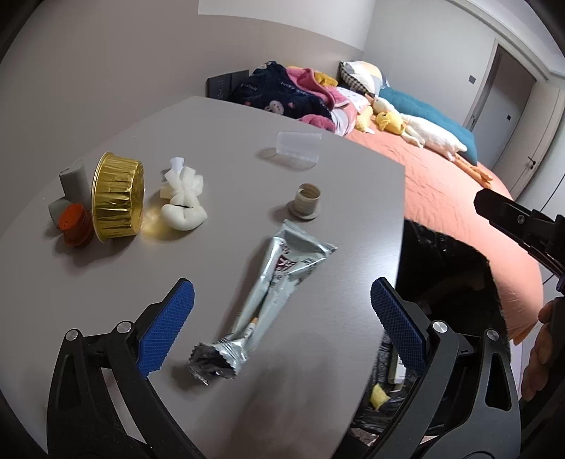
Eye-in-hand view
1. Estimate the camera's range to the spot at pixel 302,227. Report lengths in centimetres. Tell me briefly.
The depth of the spot at pixel 302,227 is 21.1 centimetres.
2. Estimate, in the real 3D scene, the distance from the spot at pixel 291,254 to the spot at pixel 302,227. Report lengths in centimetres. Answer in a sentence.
The direct distance between the spot at pixel 291,254 and the spot at pixel 302,227 works out to 4.4 centimetres.
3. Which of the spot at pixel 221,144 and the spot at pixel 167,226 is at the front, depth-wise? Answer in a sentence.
Looking at the spot at pixel 221,144 and the spot at pixel 167,226, what sits nearer the lens is the spot at pixel 167,226.
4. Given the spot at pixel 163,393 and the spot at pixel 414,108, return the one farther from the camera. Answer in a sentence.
Ranking the spot at pixel 163,393 and the spot at pixel 414,108 by depth, the farther comes out as the spot at pixel 414,108.
